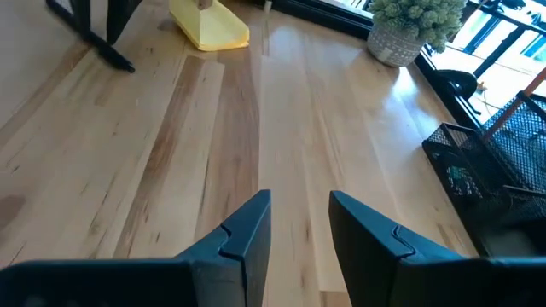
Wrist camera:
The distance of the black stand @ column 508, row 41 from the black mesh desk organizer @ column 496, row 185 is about 3317 mm.
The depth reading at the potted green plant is 426 mm.
